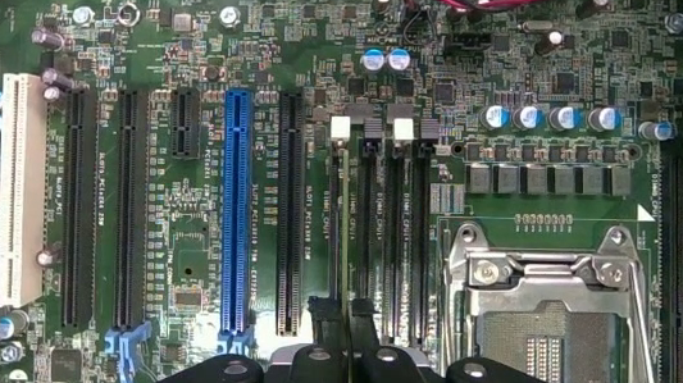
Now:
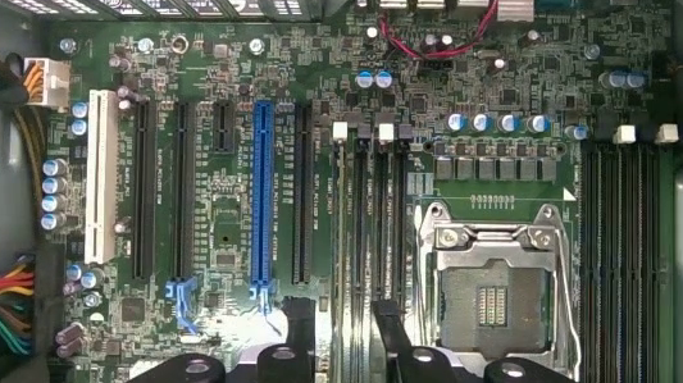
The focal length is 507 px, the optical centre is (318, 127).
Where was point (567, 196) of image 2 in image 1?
[642, 216]
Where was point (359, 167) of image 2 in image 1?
[366, 176]
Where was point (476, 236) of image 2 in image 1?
[522, 269]
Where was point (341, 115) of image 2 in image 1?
[342, 108]
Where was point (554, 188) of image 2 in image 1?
[625, 205]
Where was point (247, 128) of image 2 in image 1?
[217, 125]
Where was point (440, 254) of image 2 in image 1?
[474, 294]
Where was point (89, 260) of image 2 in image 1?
[1, 302]
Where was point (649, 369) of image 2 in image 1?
out of view
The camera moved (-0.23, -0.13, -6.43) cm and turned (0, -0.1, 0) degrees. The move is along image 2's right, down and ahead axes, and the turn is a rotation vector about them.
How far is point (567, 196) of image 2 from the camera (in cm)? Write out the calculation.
Match in image 1: (642, 216)
Lens distortion: small
Without the rotation = (642, 216) rotated by (0, 0.1, 0) degrees = (643, 216)
Shift in x = 643 - 567 = 76 px
Pixels from centre = 643 - 318 = 325 px
Depth = (focal length * move right - pixels from centre * move ahead) / shift = (507 * (-0.23) - 325 * (-6.43)) / 76 = (-116.61 - (-2089.75)) / 76 = 1973.14 / 76 = 26.0 cm
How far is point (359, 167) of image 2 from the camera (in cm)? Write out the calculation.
Match in image 1: (366, 176)
Lens distortion: small
Without the rotation = (366, 176) rotated by (0, 0.1, 0) degrees = (367, 176)
Shift in y = 176 - 167 = 9 px, too small to triangulate
Estimated depth: about 25.6 cm
